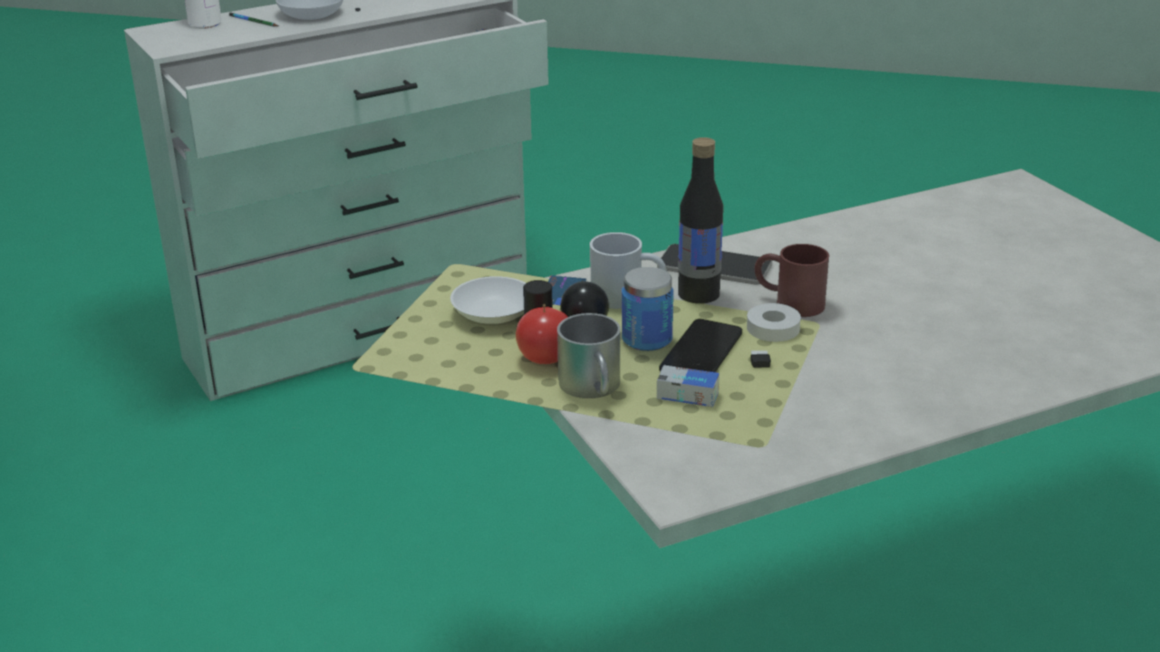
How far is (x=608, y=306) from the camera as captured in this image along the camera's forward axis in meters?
1.908

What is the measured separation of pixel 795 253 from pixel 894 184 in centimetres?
191.9

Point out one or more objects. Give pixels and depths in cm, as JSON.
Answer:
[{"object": "box", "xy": [688, 386], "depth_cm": 175.1}, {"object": "plug", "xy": [760, 359], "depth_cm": 183.5}]

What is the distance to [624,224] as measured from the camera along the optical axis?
3600 millimetres

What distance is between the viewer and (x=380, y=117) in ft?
8.699

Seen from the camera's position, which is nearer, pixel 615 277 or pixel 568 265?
pixel 615 277

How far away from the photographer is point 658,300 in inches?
72.32

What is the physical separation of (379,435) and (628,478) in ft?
4.066

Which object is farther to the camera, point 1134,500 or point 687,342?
point 1134,500

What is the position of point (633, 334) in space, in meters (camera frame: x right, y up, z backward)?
(0.070, -0.011, -1.865)

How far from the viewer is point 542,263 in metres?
3.413

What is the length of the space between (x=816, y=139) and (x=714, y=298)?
2.190m

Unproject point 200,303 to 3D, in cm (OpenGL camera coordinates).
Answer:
(-75.2, 4.4, -281.5)

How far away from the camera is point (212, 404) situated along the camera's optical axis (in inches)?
113.71

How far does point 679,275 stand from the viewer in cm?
199.1

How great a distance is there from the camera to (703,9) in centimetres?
461.3

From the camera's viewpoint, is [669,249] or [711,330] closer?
[711,330]

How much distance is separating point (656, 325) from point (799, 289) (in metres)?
0.220
